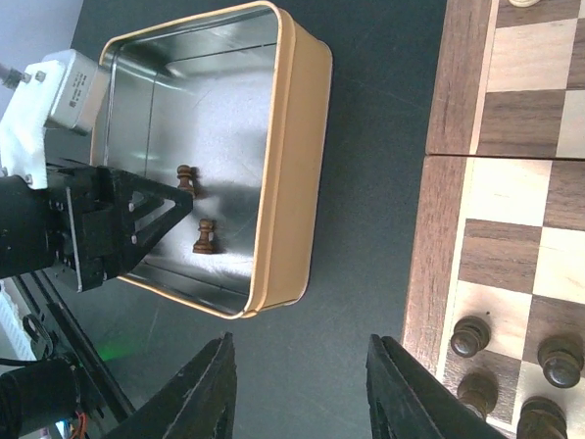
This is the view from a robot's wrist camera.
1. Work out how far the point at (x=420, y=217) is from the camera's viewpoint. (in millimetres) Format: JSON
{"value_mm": 192}
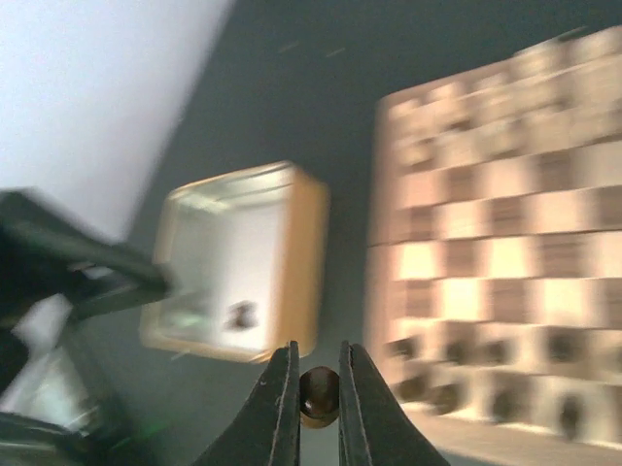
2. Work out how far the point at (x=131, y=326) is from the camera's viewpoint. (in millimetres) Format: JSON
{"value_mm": 540}
